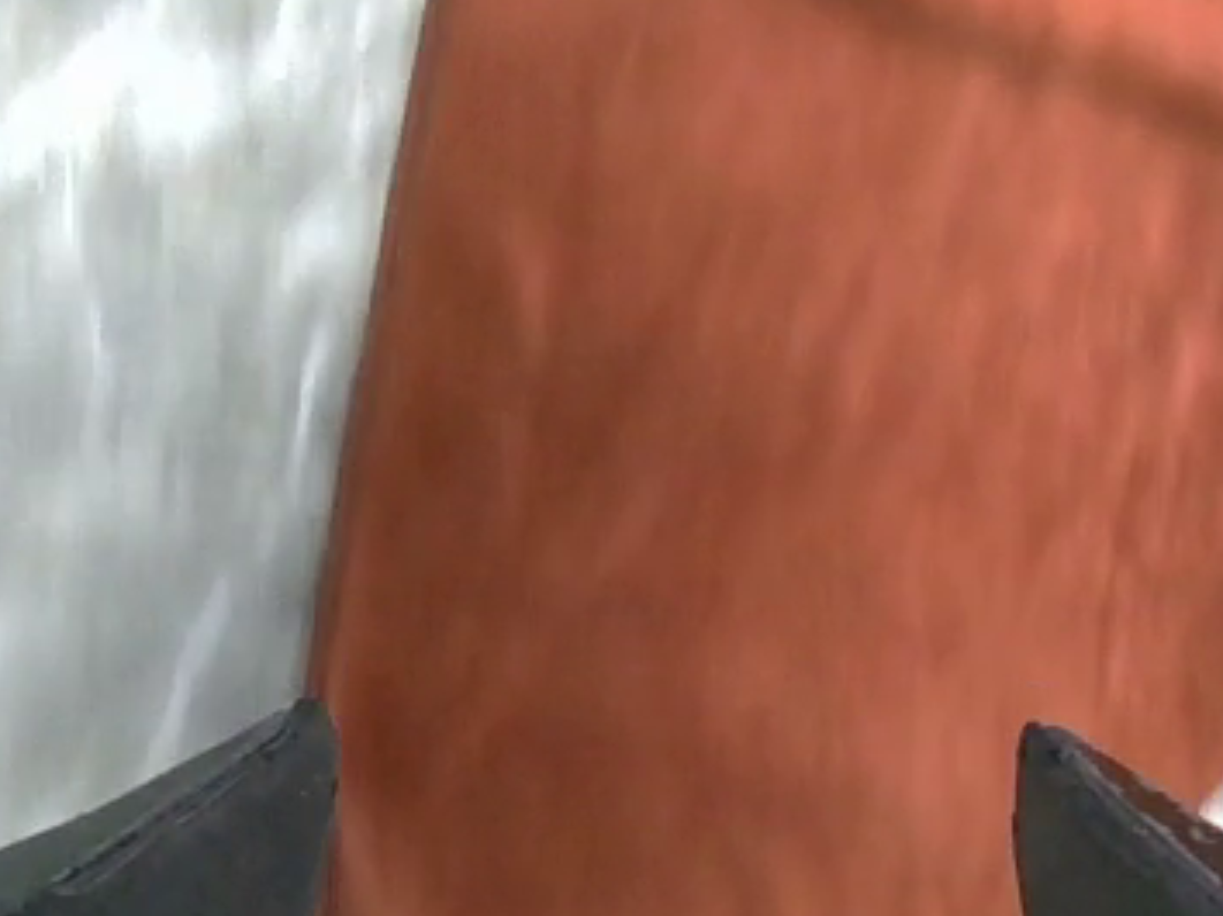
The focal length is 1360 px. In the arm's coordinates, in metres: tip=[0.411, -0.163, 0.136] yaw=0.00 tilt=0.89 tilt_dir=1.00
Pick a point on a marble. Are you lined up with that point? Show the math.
Marble: at (19, 50)
Going straight down, the gripper lands at: (330, 583)
Error right in the image ≈ -0.046 m
Error up in the image ≈ 0.089 m
Image right, in the arm's axes = (cos(yaw), sin(yaw)) = (cos(0.00), sin(0.00)) = (1.000, 0.000)
Image up, in the arm's axes = (-sin(yaw), cos(yaw)) = (0.000, 1.000)
Move = error right * image right + error up * image up = -0.046 * (1.000, 0.000) + 0.089 * (0.000, 1.000) = (-0.046, 0.089) m
Goal = tip + move = (0.411, -0.163) + (-0.046, 0.089) = (0.365, -0.074) m
Distance to move = sqrt((-0.046)^2 + 0.089^2) = 0.100 m
Lined up (within 0.02 m)? 0.100 >= 0.02, so no
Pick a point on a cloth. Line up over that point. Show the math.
Cloth: at (917, 129)
Going straight down, the gripper lands at: (330, 583)
Error right in the image ≈ 0.134 m
Error up in the image ≈ 0.092 m
Image right, in the arm's axes = (cos(yaw), sin(yaw)) = (cos(0.00), sin(0.00)) = (1.000, 0.000)
Image up, in the arm's axes = (-sin(yaw), cos(yaw)) = (0.000, 1.000)
Move = error right * image right + error up * image up = 0.134 * (1.000, 0.000) + 0.092 * (0.000, 1.000) = (0.134, 0.092) m
Goal = tip + move = (0.411, -0.163) + (0.134, 0.092) = (0.545, -0.071) m
Distance to move = sqrt(0.134^2 + 0.092^2) = 0.163 m
Already lined up (within 0.02 m)? 0.163 >= 0.02, so no
